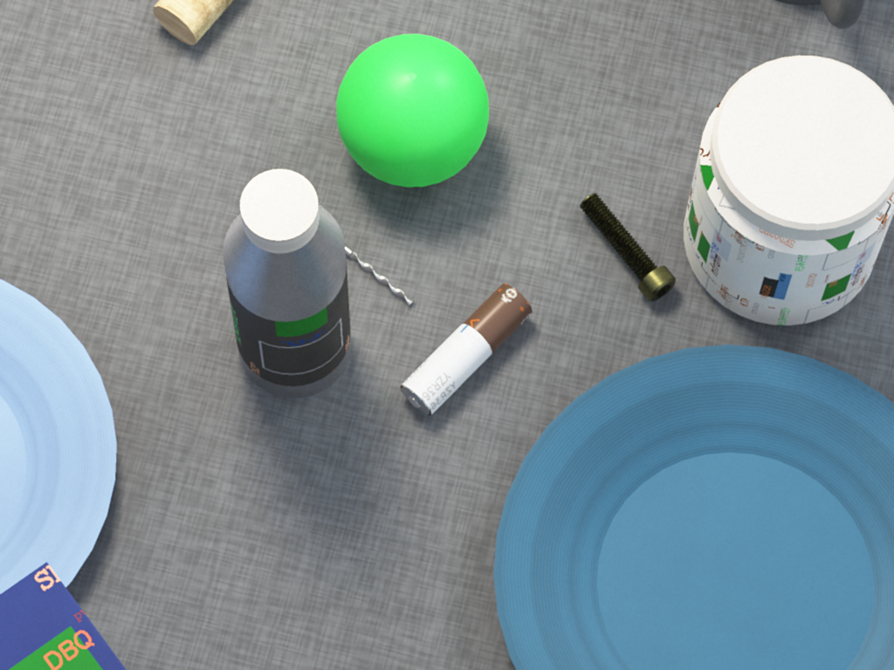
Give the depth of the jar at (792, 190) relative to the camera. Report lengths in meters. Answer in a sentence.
It's 1.16 meters away.
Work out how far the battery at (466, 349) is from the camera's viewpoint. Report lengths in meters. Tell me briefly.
Maybe 1.23 meters.
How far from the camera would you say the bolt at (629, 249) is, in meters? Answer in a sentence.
That's 1.25 meters.
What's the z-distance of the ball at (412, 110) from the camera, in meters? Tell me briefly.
Depth: 1.22 meters.
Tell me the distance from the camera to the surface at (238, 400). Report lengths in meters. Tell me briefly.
Approximately 1.24 meters.
